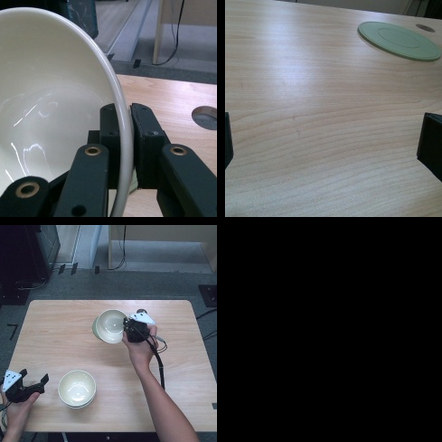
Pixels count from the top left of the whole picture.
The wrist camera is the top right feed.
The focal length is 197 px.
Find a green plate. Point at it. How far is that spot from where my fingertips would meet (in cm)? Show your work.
Where the fingertips would meet: pixel (324, 121), depth ≈ 11.4 cm
Green plate: pixel (400, 41), depth ≈ 36.6 cm
Ahead = object depth - fingertip depth = 36.6 - 11.4 = 25.2 cm
Right of the fingertips ≈ 16.4 cm
Down from the fingertips ≈ -13.4 cm
Distance = √(ahead² + right² + down²) = √(25.2² + 16.4² + (-13.4)²) = 32.9 cm
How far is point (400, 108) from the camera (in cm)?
21.8
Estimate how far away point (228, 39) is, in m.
0.26
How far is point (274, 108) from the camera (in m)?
0.18
